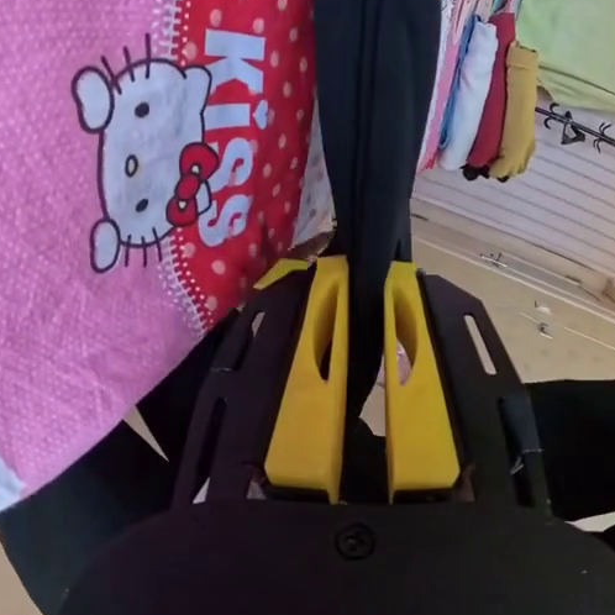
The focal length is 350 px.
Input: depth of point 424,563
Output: 1.8 in
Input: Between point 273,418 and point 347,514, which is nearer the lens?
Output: point 347,514
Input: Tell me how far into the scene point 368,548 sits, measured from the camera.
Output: 2.0 in
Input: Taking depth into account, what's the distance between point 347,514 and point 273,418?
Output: 1.1 in
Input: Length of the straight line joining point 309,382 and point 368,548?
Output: 1.6 in
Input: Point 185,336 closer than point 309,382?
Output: no
